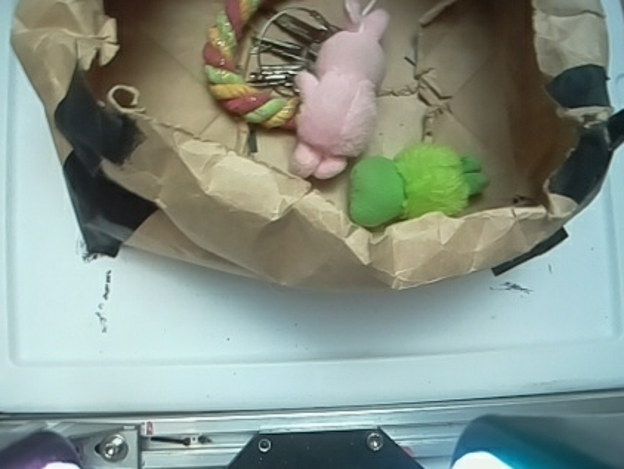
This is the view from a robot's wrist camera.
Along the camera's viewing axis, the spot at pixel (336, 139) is 28 cm out.
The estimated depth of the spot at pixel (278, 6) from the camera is 31 cm.
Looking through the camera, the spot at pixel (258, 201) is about 19 cm away.
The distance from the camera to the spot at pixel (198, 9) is 31 cm.
